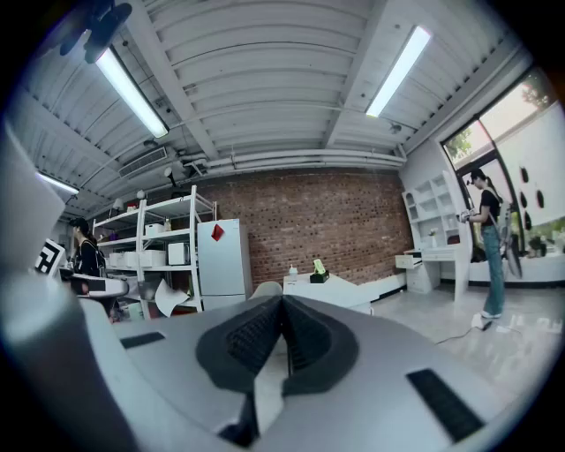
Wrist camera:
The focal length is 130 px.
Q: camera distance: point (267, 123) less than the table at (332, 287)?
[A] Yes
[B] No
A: B
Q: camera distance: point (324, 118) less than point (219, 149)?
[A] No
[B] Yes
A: B
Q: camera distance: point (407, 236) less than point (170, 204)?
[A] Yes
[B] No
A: B
